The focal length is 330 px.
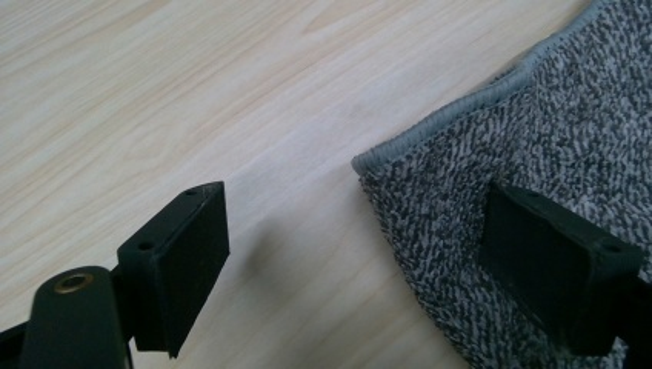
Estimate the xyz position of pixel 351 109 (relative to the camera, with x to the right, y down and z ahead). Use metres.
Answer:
(0.009, -0.027, 0.122)

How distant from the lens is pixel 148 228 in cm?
7.0

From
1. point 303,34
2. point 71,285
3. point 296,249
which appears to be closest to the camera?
point 71,285

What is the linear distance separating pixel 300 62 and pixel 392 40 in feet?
0.120

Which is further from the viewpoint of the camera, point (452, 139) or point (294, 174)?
point (294, 174)

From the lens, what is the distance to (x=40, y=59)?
147mm

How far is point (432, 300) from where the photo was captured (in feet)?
0.288

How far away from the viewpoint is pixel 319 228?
4.39 inches

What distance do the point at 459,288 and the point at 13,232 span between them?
0.517 ft

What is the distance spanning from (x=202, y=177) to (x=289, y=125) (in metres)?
0.037

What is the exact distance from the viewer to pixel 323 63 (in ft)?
0.424

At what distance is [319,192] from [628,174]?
0.089 meters

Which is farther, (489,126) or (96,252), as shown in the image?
(96,252)

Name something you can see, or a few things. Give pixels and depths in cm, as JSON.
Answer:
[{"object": "towel", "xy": [537, 139], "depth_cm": 9.5}]

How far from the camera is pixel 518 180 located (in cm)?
9.4

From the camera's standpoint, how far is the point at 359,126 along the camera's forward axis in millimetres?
120

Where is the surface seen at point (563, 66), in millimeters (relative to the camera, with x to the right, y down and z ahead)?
(71, -35, 99)

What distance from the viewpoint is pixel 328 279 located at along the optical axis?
10.7 cm
